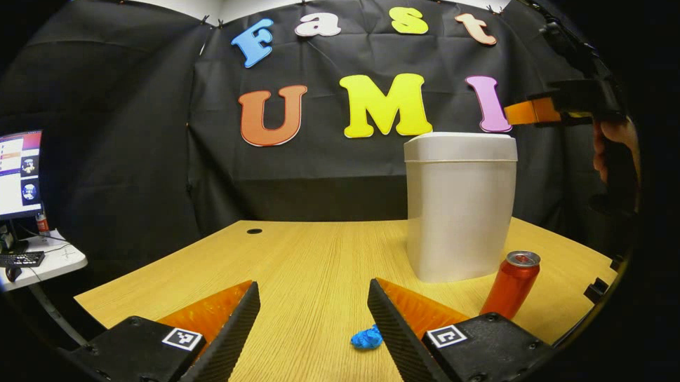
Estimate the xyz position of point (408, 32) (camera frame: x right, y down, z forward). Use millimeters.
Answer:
(320, -769, 702)

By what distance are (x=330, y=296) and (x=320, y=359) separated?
0.459 ft

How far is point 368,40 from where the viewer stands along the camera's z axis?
724 mm

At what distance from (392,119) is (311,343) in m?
0.739

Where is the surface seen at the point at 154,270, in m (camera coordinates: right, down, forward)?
(-0.380, 0.193, 0.319)

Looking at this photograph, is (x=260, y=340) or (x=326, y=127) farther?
(x=326, y=127)

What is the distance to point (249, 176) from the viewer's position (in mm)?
748

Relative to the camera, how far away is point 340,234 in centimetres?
60.7

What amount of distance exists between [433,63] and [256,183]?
34.22 inches

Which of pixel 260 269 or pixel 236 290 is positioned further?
pixel 260 269

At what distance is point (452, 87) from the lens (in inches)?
27.36

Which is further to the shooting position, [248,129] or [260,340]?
[248,129]

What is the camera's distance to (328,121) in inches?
29.23

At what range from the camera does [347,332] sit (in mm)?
232

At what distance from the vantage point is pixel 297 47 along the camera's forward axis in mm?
742

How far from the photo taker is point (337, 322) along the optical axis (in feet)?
0.834

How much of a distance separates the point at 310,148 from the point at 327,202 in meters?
0.213
